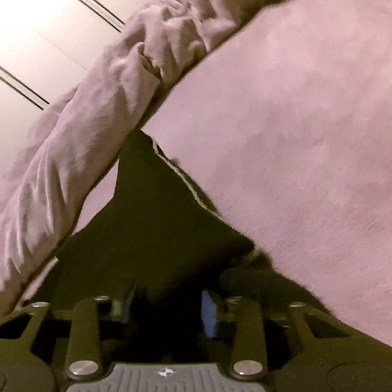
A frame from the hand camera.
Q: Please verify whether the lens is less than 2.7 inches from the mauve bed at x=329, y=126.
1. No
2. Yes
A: 1
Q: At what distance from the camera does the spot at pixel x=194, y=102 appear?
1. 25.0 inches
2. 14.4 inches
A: 2
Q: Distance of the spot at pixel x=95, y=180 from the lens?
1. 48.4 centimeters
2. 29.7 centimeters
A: 1
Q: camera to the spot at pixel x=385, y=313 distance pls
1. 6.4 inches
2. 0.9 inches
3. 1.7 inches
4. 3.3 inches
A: 4
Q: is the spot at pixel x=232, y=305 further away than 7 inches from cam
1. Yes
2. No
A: 2
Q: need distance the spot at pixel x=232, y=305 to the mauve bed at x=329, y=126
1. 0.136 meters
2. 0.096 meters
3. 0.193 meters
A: 1
